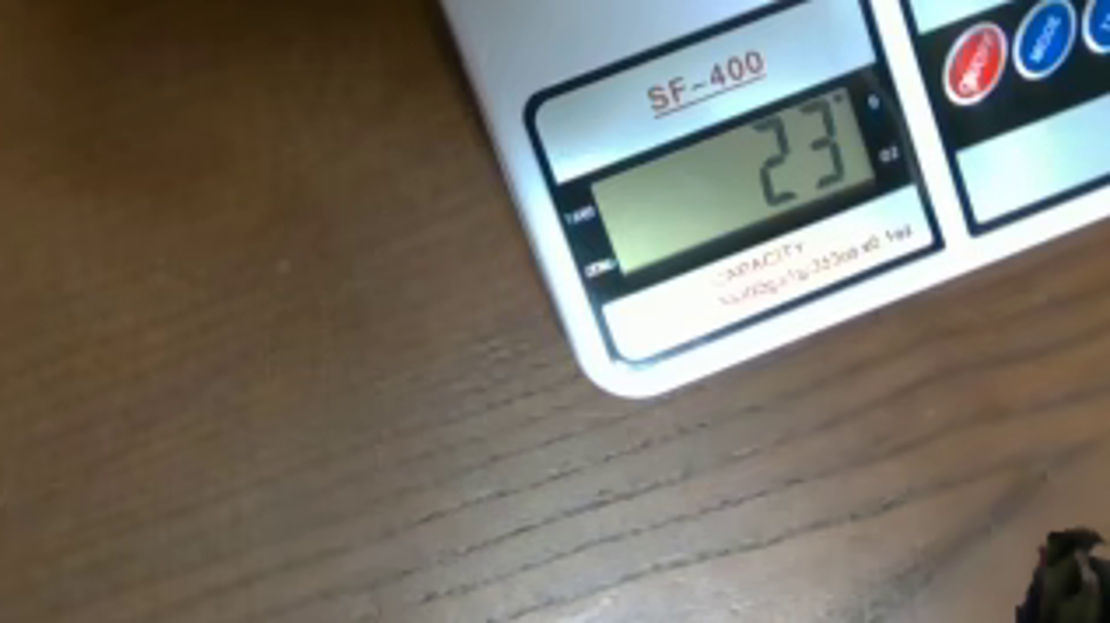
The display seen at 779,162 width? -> About 0.019 m.
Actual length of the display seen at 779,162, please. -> About 0.051 m.
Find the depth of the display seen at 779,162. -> About 0.212 m.
